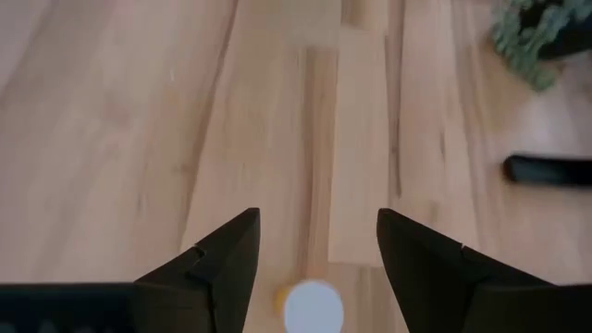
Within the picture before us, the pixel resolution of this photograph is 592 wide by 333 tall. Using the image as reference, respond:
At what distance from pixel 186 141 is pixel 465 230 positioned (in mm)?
210

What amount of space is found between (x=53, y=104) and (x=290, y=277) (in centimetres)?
19.7

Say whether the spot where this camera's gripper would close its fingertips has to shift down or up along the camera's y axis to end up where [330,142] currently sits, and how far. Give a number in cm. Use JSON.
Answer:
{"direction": "up", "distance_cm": 3.7}

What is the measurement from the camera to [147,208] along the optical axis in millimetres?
189

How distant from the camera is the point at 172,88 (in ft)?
0.72

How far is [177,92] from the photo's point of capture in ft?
0.72

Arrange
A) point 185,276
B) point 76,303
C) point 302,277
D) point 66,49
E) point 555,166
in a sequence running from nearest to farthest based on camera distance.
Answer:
point 76,303 < point 185,276 < point 302,277 < point 66,49 < point 555,166

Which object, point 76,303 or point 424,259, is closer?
point 76,303

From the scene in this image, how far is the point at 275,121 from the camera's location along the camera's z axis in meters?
0.23

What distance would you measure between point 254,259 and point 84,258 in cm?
13.7

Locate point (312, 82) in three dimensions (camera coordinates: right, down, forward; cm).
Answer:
(1.3, -6.9, 24.3)

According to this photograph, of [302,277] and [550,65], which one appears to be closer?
[302,277]

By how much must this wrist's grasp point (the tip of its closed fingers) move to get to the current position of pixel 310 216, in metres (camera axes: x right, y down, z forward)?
(-0.001, 0.015, 0.094)

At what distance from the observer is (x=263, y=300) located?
0.593 feet

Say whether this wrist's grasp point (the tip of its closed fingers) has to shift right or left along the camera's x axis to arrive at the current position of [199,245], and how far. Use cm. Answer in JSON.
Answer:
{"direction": "left", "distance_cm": 3.5}

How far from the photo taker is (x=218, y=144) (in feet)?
0.69

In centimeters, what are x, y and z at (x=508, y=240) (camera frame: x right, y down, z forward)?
(15.7, 5.3, 22.0)

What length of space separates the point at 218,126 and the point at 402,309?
0.17m

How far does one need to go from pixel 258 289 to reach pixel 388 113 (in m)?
0.17

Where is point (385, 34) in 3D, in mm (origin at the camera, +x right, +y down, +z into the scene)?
(82, -122, 274)

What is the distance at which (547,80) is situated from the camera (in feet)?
0.91

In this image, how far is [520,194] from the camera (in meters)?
0.24

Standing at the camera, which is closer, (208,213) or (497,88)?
(208,213)

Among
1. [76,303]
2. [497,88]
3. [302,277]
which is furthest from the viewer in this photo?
[497,88]

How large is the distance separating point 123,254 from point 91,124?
0.303 ft

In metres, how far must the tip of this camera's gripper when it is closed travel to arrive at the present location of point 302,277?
0.10

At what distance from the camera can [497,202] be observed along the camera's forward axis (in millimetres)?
230
